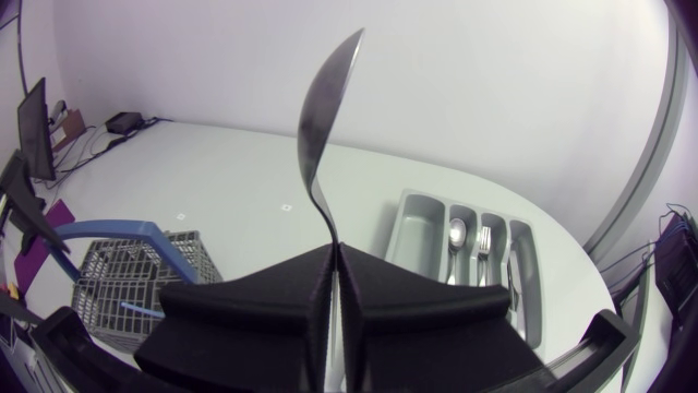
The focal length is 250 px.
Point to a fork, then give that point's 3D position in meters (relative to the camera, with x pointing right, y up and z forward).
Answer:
[483, 242], at (0.271, -0.110, 0.400)

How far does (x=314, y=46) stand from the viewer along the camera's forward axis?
1.768ft

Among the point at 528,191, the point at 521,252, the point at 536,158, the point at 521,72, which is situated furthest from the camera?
the point at 528,191

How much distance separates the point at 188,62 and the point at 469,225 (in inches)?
36.48

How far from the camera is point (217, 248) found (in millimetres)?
399

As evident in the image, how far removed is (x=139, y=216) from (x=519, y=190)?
101.8 centimetres

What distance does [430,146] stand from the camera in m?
0.617

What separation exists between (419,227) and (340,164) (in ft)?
0.828

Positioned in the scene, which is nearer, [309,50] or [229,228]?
[229,228]

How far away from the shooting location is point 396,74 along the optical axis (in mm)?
532

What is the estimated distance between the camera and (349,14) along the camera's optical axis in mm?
468

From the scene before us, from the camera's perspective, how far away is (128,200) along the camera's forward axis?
0.473 m

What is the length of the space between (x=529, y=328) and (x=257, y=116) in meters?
0.836

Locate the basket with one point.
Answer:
(131, 278)

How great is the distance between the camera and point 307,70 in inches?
23.01

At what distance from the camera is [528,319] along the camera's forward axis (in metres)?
0.266

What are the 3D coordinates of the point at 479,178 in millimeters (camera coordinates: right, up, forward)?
(374, 15, 586)

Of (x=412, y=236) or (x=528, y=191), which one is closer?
(x=412, y=236)

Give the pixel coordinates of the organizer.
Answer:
[406,218]

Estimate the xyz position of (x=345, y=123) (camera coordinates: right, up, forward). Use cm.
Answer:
(1.7, 16.1, 65.1)
